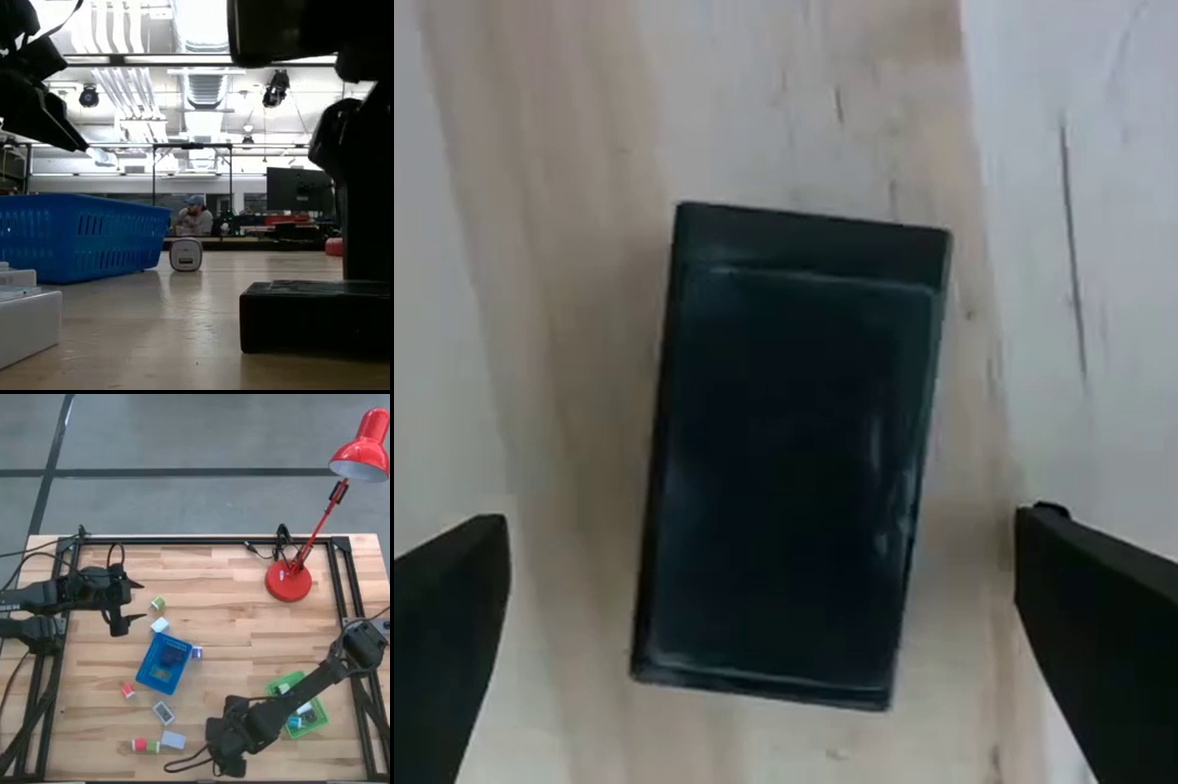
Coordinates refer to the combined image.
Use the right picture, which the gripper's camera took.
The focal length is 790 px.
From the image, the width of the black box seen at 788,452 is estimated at 1.3 in.
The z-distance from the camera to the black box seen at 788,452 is 3.8 in.
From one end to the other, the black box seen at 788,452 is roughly 2.4 in.
